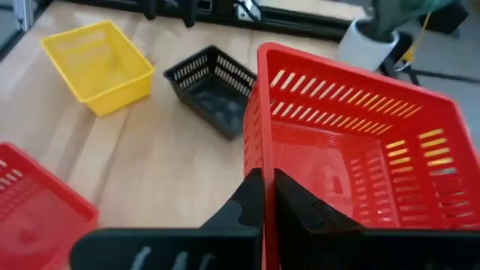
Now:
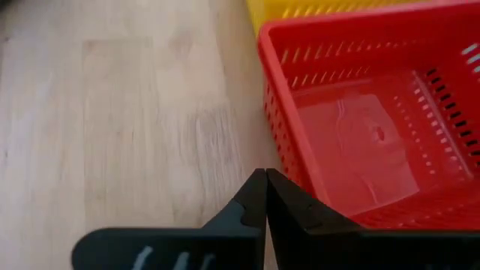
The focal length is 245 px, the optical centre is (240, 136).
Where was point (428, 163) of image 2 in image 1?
hidden
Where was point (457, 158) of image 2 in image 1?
hidden
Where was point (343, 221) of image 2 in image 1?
on the gripper
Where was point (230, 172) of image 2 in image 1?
hidden
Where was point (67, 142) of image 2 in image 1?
hidden
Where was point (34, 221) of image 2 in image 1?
hidden
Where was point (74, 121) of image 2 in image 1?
hidden
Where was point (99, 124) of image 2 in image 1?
hidden
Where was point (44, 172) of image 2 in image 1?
hidden
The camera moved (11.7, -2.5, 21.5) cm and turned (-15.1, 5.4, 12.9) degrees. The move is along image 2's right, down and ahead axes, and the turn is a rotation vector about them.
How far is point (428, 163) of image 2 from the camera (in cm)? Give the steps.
Match in image 1: hidden, so can't triangulate
Estimated depth ≈ 16.2 cm
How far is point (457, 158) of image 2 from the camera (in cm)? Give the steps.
Match in image 1: hidden, so can't triangulate
Estimated depth ≈ 16.6 cm
